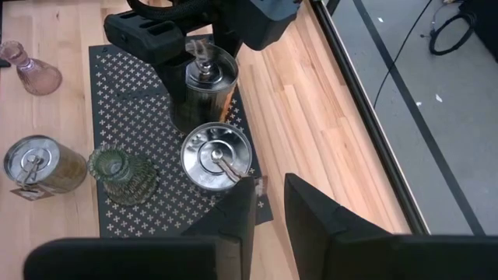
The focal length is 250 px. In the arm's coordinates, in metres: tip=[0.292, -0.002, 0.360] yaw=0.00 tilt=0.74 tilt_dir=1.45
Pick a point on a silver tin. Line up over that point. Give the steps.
Silver tin: at (204, 85)
Spot straight below the gripper: (230, 226)
Offset right in the image ≈ -0.043 m
Offset up in the image ≈ 0.131 m
Image right, in the arm's axes = (cos(yaw), sin(yaw)) = (cos(0.00), sin(0.00)) = (1.000, 0.000)
Image up, in the arm's axes = (-sin(yaw), cos(yaw)) = (0.000, 1.000)
Move = offset right × image right + offset up × image up = -0.043 × (1.000, 0.000) + 0.131 × (0.000, 1.000) = (-0.043, 0.131) m
New position = tip + move = (0.292, -0.002) + (-0.043, 0.131) = (0.249, 0.129) m
Length of the move = √((-0.043)² + 0.131²) = 0.138 m
Already lined up (within 0.02 m)? 0.138 ≥ 0.02, so no
